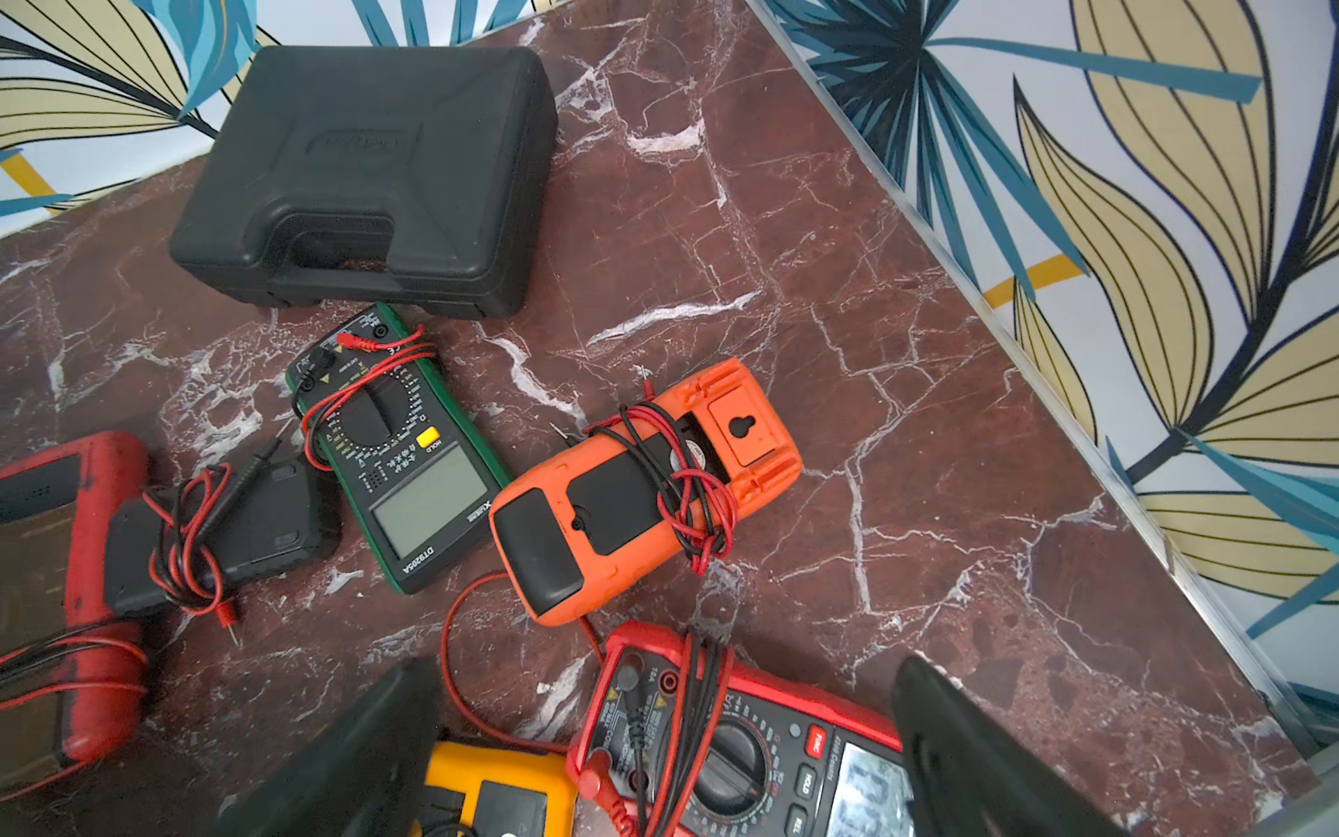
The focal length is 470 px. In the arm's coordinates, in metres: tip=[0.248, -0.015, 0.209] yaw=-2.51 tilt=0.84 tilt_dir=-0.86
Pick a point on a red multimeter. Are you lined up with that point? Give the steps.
Red multimeter: pixel (732, 746)
Where the gripper would land if it went straight down: (684, 638)
Gap right in the image ≈ 0.022 m
Gap up in the image ≈ -0.042 m
Image right, in the arm's axes = (cos(yaw), sin(yaw)) = (cos(-2.51), sin(-2.51)) = (-0.807, -0.590)
Image up, in the arm's axes = (-sin(yaw), cos(yaw)) = (0.590, -0.807)
Move = gap right × image right + gap up × image up = 0.022 × (-0.807, -0.590) + (-0.042) × (0.590, -0.807) = (-0.043, 0.021) m
Goal = tip + move = (0.248, -0.015) + (-0.043, 0.021) = (0.205, 0.006) m
Distance to move = √((-0.043)² + 0.021²) = 0.048 m
Lined up (within 0.02 m)? 0.048 ≥ 0.02, so no
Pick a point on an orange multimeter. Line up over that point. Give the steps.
Orange multimeter: pixel (638, 492)
Where the gripper would land if it went straight down: (684, 638)
Gap right in the image ≈ -0.024 m
Gap up in the image ≈ 0.067 m
Image right, in the arm's axes = (cos(yaw), sin(yaw)) = (cos(-2.51), sin(-2.51)) = (-0.807, -0.590)
Image up, in the arm's axes = (-sin(yaw), cos(yaw)) = (0.590, -0.807)
Move = gap right × image right + gap up × image up = -0.024 × (-0.807, -0.590) + 0.067 × (0.590, -0.807) = (0.059, -0.040) m
Goal = tip + move = (0.248, -0.015) + (0.059, -0.040) = (0.307, -0.055) m
Distance to move = √(0.059² + (-0.040)²) = 0.071 m
Lined up before moving (within 0.02 m)? 0.071 ≥ 0.02, so no
